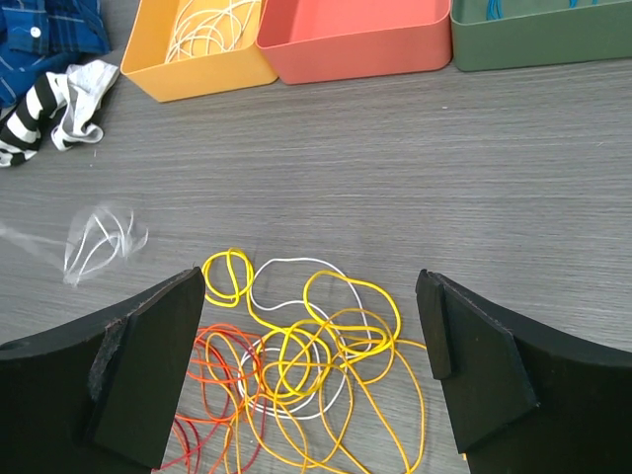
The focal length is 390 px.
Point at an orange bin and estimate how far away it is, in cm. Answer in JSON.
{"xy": [312, 39], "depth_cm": 34.8}
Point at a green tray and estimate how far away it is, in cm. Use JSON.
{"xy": [538, 32], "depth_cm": 29.4}
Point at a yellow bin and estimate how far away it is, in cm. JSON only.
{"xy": [211, 71], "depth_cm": 42.0}
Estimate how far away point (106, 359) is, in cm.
8.3
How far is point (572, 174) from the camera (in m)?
0.295
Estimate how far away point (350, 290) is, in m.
0.329
